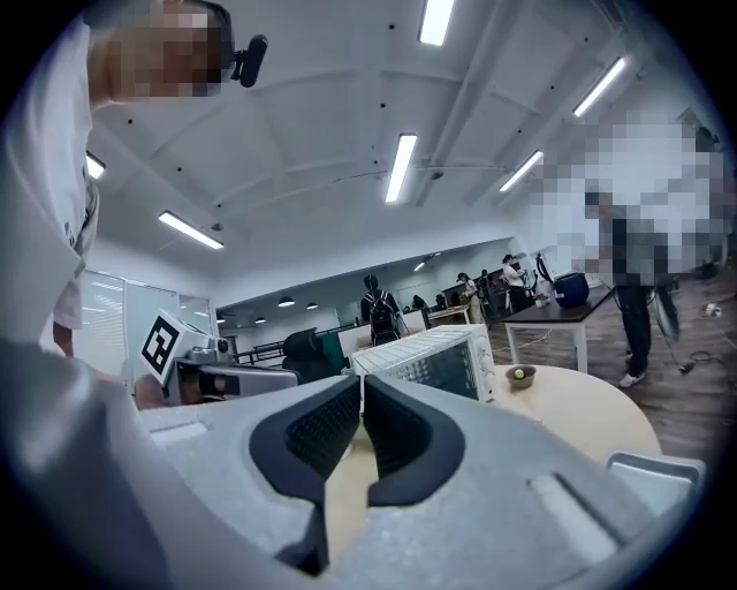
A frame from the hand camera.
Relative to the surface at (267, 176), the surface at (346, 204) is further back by 112 cm.
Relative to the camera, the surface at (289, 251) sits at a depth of 359 cm.
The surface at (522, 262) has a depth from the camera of 398 cm.
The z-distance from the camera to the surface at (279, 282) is 354 cm.
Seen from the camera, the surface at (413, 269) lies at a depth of 484 cm.
